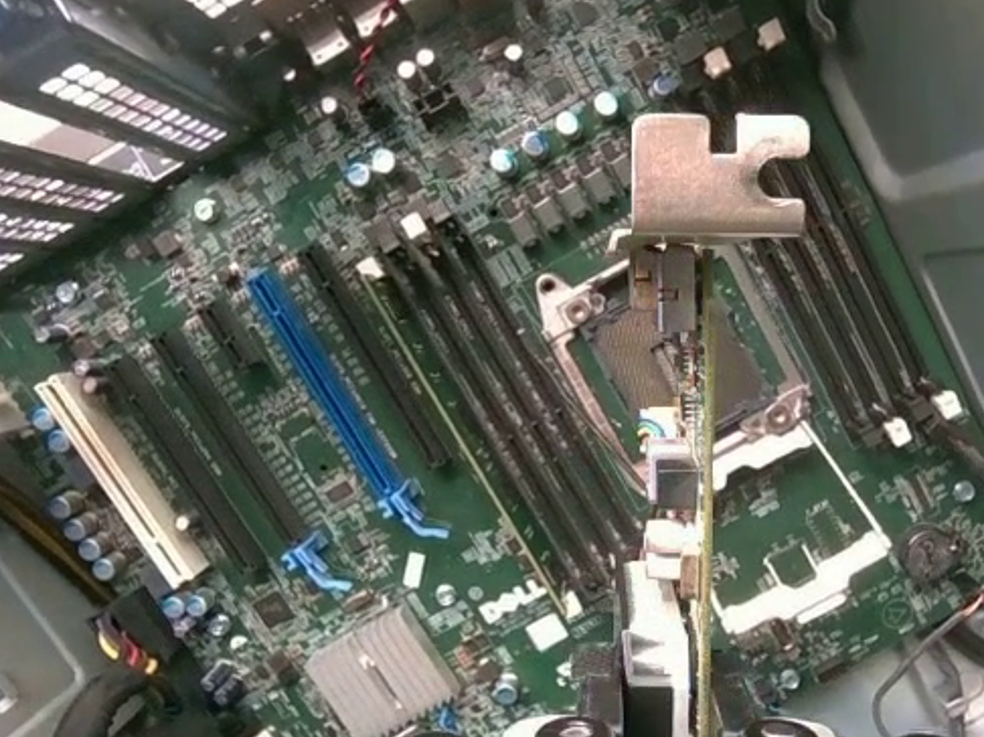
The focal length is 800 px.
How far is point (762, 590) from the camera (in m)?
0.31
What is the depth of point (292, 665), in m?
0.31
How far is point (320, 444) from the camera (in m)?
0.30
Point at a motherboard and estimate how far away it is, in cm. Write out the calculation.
Pixel: (335, 397)
Opposite edges: (153, 592), (872, 202)
Span in pixels = √((872 - 153)² + (592 - 202)²) = 818 px
Real span ≈ 30.7 cm
Distance from the camera = focal length · real span / span in pixels = 800 · 30.7 / 818 = 30.0 cm
